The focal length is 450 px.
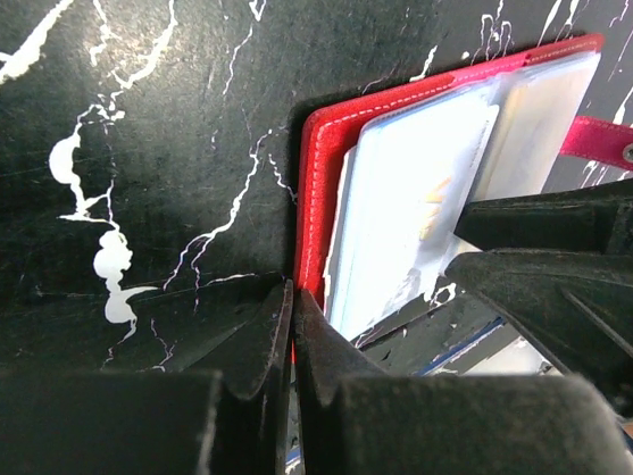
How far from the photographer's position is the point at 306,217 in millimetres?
128

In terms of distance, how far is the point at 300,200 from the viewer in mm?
126

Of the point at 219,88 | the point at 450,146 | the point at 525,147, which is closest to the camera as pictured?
the point at 219,88

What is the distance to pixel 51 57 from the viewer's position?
7.0cm

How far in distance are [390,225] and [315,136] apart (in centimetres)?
4.9

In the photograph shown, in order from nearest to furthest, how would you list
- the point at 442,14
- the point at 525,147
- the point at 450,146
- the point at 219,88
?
the point at 219,88
the point at 442,14
the point at 450,146
the point at 525,147

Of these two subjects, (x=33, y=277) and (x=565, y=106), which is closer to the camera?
(x=33, y=277)

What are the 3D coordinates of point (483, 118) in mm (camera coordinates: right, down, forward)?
(56, -40, 151)

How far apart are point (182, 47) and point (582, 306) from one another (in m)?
0.14

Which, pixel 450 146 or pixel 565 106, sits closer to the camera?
pixel 450 146

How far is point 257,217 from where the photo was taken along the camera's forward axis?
12.2 centimetres

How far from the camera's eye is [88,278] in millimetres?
97

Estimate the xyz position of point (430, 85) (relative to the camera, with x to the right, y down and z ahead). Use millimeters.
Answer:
(33, -45, 133)

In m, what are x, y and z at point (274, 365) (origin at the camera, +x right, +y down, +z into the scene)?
(-0.008, 0.023, 0.081)

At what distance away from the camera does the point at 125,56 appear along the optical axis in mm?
77

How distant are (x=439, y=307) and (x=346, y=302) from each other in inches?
5.09

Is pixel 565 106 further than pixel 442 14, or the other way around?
pixel 565 106

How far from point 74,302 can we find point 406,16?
10.8cm

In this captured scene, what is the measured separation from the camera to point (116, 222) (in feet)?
0.31

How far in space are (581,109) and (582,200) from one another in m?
0.10

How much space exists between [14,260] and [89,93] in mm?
36

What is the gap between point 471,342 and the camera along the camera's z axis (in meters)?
0.36

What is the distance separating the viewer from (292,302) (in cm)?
13.2
